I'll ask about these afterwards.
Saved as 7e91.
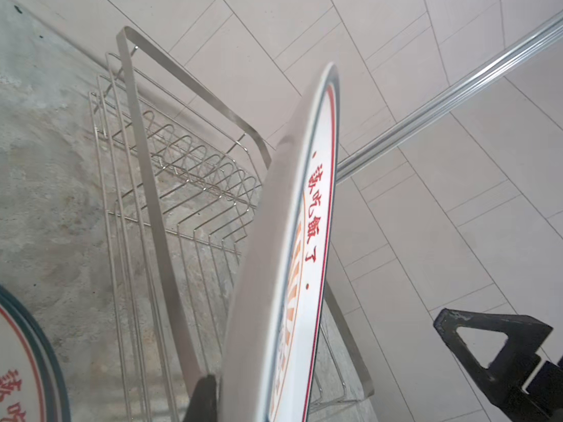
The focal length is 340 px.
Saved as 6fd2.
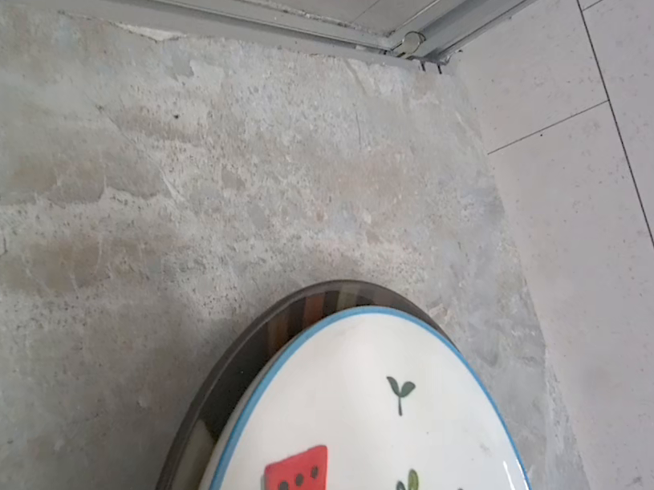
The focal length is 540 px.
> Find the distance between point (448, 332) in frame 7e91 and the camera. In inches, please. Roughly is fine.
I'd estimate 11 inches.
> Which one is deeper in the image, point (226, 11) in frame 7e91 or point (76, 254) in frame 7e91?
Point (226, 11) in frame 7e91 is more distant.
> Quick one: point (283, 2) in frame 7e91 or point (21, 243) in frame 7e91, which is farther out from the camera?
That would be point (283, 2) in frame 7e91.
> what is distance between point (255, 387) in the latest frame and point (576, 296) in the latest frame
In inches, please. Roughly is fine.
Approximately 15 inches.
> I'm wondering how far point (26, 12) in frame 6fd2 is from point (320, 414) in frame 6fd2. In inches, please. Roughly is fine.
Around 6 inches, point to point.
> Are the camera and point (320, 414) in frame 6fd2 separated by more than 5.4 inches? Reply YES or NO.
YES
